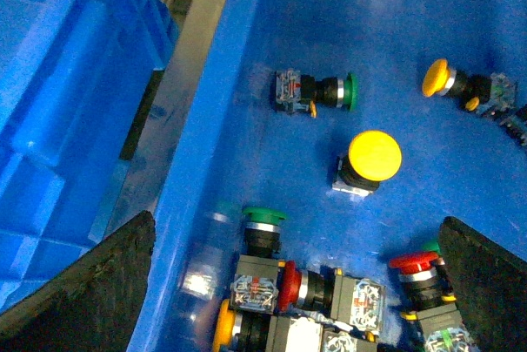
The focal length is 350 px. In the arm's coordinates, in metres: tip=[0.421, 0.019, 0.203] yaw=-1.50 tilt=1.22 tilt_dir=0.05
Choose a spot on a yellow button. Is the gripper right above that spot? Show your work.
Yellow button: pixel (373, 152)
Spot straight below the gripper: (259, 338)
Gap right in the image ≈ 0.071 m
Gap up in the image ≈ 0.098 m
Image right, in the arm's axes = (cos(yaw), sin(yaw)) = (cos(-1.50), sin(-1.50)) = (0.071, -0.997)
Image up, in the arm's axes = (-sin(yaw), cos(yaw)) = (0.997, 0.071)
Move = gap right × image right + gap up × image up = 0.071 × (0.071, -0.997) + 0.098 × (0.997, 0.071) = (0.103, -0.064) m
Target = tip + move = (0.421, 0.019) + (0.103, -0.064) = (0.524, -0.045) m
Distance to move = √(0.103² + (-0.064)²) = 0.121 m
Lined up (within 0.02 m)? 0.121 ≥ 0.02, so no
